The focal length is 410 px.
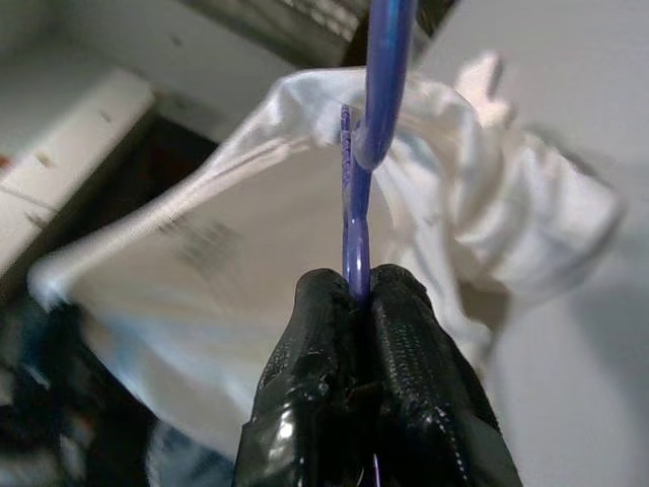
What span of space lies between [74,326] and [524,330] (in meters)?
0.242

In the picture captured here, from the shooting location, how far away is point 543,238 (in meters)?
0.226

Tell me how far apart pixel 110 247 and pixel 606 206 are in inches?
10.19

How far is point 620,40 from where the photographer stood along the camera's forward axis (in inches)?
9.45

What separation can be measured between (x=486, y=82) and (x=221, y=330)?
0.317m

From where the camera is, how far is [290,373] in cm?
6.2

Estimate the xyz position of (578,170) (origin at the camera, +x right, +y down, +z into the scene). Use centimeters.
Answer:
(14.3, -3.8, 22.4)

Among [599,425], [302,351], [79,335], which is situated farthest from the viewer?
[79,335]

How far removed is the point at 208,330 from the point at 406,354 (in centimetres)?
20.7

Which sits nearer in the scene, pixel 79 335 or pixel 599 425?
pixel 599 425

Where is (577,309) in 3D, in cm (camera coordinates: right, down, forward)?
(12.3, 3.4, 19.3)

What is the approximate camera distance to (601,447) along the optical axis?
157mm

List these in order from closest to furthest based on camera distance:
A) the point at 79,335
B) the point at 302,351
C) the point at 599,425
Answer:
the point at 302,351
the point at 599,425
the point at 79,335

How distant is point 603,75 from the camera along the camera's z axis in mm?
239

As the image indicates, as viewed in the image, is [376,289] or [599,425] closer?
[376,289]

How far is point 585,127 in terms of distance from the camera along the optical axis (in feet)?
0.766

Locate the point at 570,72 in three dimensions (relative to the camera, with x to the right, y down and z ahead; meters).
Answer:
(0.167, -0.112, 0.269)

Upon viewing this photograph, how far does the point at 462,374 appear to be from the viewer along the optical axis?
62 mm

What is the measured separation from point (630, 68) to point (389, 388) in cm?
25.7

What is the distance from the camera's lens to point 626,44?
0.234 m

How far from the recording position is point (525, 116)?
0.967 ft

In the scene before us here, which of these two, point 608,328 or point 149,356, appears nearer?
point 608,328

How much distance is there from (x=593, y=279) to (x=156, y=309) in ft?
0.754
